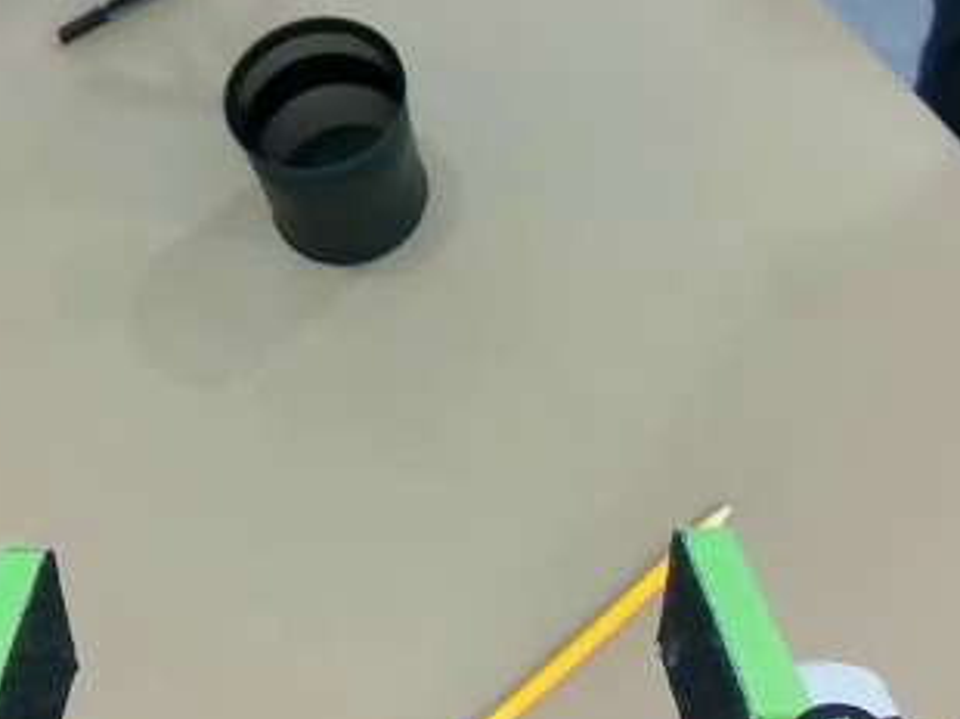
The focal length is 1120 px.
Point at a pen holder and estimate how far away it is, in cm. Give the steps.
Pixel: (317, 97)
Opposite edges: (283, 26), (388, 250)
Size in pixels = sqrt((388 - 283)^2 + (250 - 26)^2) = 247 px
Real size: about 12.1 cm
Depth = focal length * real size / size in pixels = 1120 * 12.1 / 247 = 54.9 cm
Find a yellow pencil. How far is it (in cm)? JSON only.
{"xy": [605, 630], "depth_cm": 46.3}
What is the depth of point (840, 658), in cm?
44.4
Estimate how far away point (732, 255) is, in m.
0.534
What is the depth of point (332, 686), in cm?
47.7
